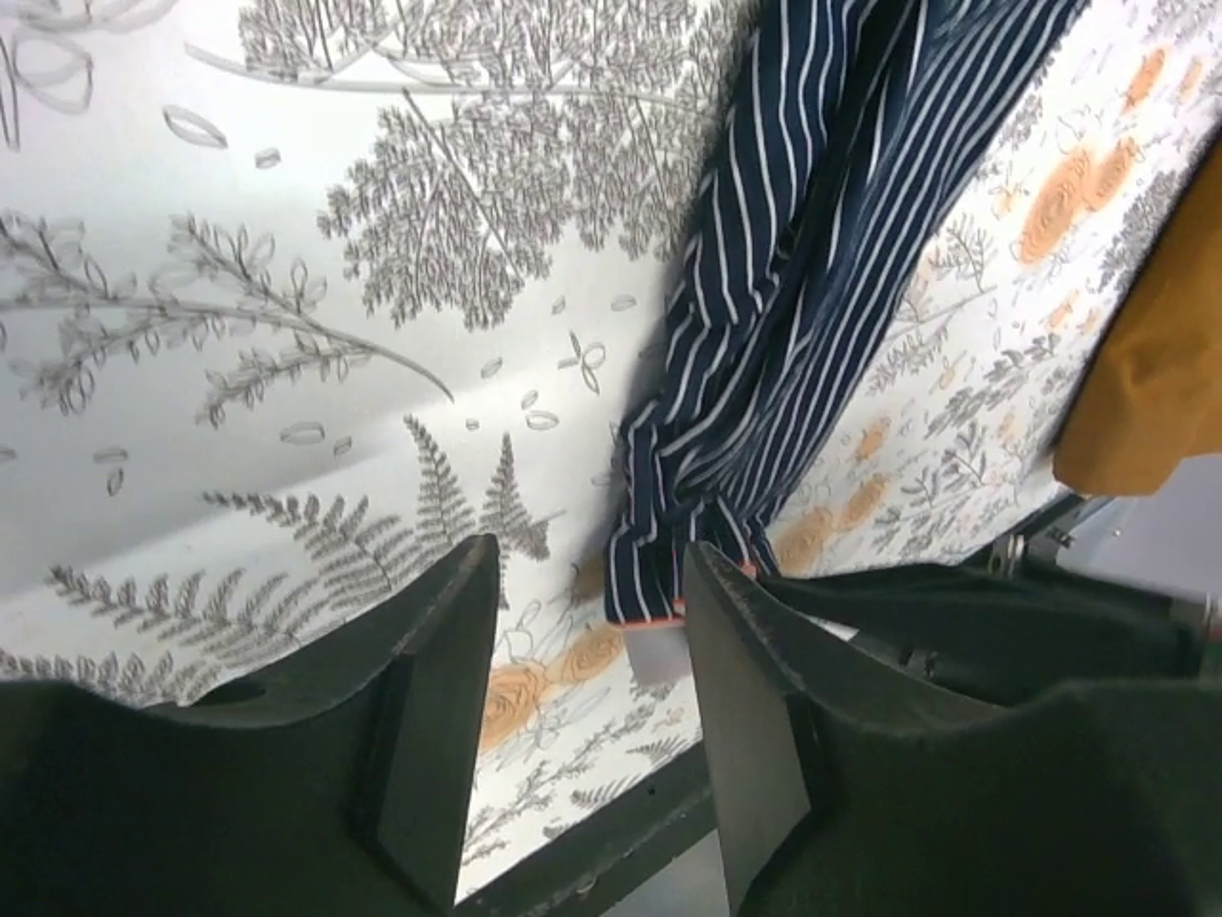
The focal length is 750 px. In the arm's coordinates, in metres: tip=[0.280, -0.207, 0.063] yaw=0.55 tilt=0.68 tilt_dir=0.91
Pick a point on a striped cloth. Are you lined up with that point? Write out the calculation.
Striped cloth: at (867, 106)
Spot straight below the gripper: (469, 443)
Offset right in the picture: about 0.099 m
Offset up in the picture: about 0.067 m
Picture right, in the arm's axes = (cos(yaw), sin(yaw)) = (cos(0.55), sin(0.55)) = (0.853, 0.523)
Picture up, in the arm's axes = (-sin(yaw), cos(yaw)) = (-0.523, 0.853)
Move = offset right * picture right + offset up * picture up = 0.099 * (0.853, 0.523) + 0.067 * (-0.523, 0.853) = (0.049, 0.109) m
New position = tip + move = (0.280, -0.207) + (0.049, 0.109) = (0.329, -0.098) m
Distance to move = sqrt(0.049^2 + 0.109^2) = 0.120 m
Lined up (within 0.02 m)? 0.120 >= 0.02, so no
